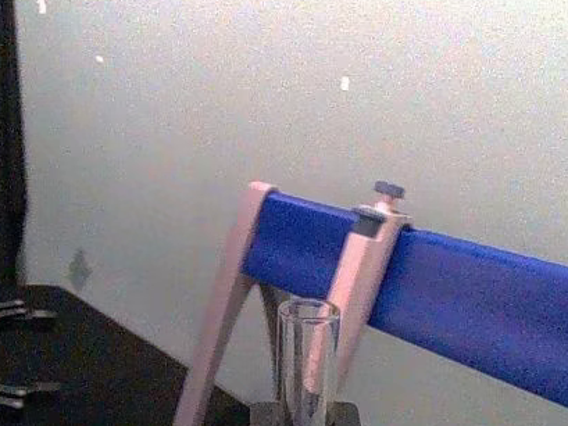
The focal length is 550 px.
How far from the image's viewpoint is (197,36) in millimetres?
626

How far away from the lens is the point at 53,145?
0.89 m

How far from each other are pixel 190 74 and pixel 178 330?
319 mm

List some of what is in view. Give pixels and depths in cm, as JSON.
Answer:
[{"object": "tube", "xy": [306, 398], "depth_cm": 13.8}]

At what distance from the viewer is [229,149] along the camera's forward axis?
1.992 feet

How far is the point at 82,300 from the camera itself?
86.2 centimetres

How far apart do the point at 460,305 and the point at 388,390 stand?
203 mm

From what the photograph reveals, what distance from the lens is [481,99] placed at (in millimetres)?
414

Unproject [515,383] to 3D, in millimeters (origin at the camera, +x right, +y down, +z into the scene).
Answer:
(122, 90, 283)

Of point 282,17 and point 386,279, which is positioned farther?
point 282,17

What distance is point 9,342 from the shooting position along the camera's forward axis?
70.0 cm

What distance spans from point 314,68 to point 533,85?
20.1cm

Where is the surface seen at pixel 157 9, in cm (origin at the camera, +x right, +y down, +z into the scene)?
(-15.2, -24.6, 67.1)

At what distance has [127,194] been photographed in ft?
2.48

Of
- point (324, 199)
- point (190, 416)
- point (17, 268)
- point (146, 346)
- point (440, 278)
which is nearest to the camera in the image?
point (440, 278)

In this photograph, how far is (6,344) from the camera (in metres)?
0.69

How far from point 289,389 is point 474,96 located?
1.115 feet

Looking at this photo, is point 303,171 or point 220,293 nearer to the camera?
point 220,293
